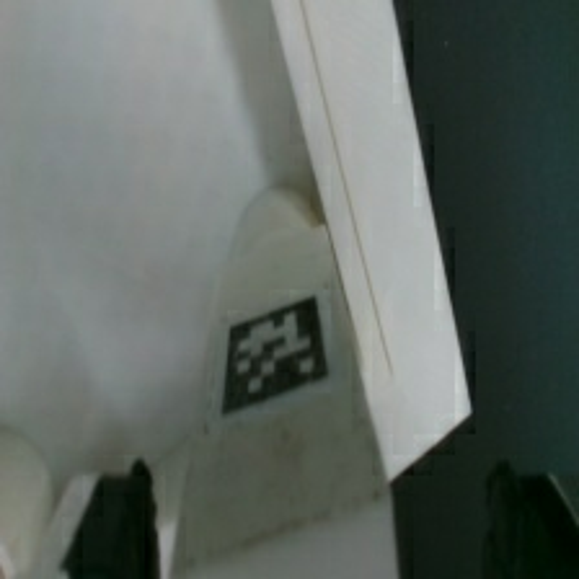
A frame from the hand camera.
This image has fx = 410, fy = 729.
Prompt: The spot at pixel (432, 401) vs the leg at (277, 357): is the first one farther from the camera?
Response: Yep

Prompt: The panel wall at (363, 233) vs the spot at pixel (549, 324): is the first one farther from the camera?
Response: Nope

Prompt: The spot at pixel (60, 295) vs the spot at pixel (283, 226): is the first one farther from the camera?
Response: Yep

Prompt: The spot at pixel (386, 208) vs the spot at pixel (479, 531): is the first one farther from the camera?
Response: Nope

Prompt: Compute the depth of the spot at pixel (484, 339) in camera coordinates. Answer in mm. Tell me briefly.
Response: It's about 162 millimetres away.

Prompt: Estimate the true distance between the panel wall at (363, 233) and the spot at pixel (283, 226). Answer in mm. Tell me briefly.
Response: I get 24 millimetres.

Prompt: Let me check the distance from the spot at pixel (432, 401) to the leg at (277, 357). Answer in mm. Tell me briefly.
Response: Approximately 70 millimetres.

